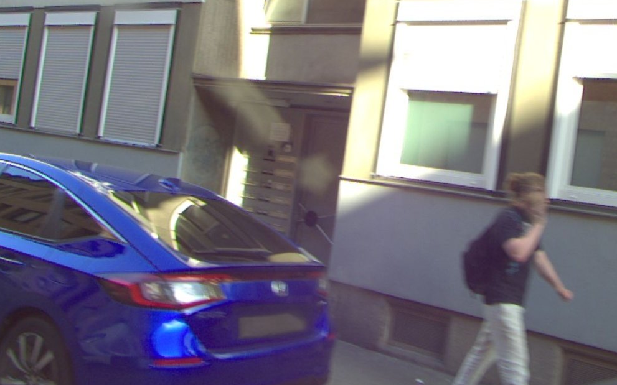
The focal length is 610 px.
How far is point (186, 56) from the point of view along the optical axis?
7.47 meters

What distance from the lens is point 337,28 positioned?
23.3ft

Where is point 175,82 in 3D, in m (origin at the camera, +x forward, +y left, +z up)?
(7.58, 1.56, 1.27)

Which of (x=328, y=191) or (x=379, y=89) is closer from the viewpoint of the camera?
(x=379, y=89)

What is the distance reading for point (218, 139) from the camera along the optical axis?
778 cm

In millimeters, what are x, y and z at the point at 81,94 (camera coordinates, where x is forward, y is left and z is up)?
(8708, 3012, 1281)

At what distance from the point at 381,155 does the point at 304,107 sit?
1941mm

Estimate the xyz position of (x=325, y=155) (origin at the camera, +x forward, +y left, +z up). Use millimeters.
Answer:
(7198, -210, 411)

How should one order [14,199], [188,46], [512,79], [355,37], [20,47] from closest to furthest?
[14,199] → [512,79] → [355,37] → [188,46] → [20,47]

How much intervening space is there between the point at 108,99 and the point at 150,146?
1.12 m

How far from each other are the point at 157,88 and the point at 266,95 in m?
1.44

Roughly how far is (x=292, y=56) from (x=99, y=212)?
4.50 metres

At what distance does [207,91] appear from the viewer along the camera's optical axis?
755 centimetres

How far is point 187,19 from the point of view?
7494 mm

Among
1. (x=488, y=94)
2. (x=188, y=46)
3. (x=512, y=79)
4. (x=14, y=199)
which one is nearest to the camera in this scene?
(x=14, y=199)

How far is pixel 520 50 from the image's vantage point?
494 centimetres

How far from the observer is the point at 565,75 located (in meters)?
4.73

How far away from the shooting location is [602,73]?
4.58m

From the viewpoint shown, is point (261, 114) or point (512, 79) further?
point (261, 114)

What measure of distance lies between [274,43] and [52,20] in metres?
3.58

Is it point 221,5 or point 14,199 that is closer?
point 14,199

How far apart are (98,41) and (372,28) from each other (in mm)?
4298

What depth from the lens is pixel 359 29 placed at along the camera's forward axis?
6943 mm
